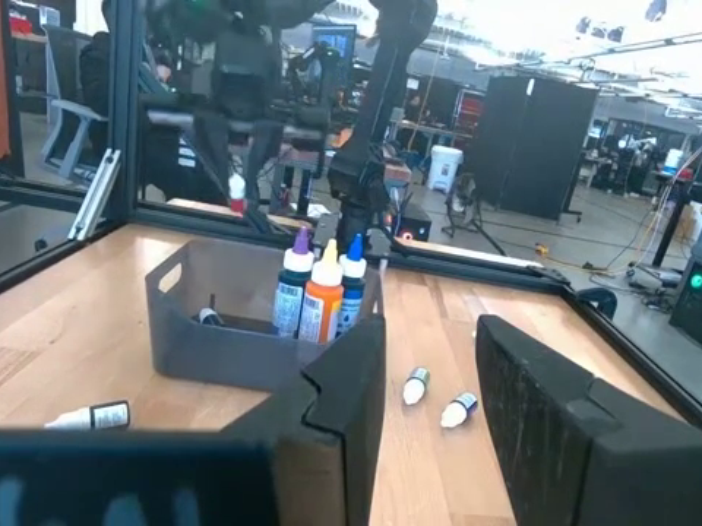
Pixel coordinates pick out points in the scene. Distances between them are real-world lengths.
line length pixel (5, 82) to pixel (382, 97)	2527 mm
camera depth of the tray at (208, 344)	362 mm
more distant of pixel (5, 82) / pixel (242, 325)	Pixel (5, 82)
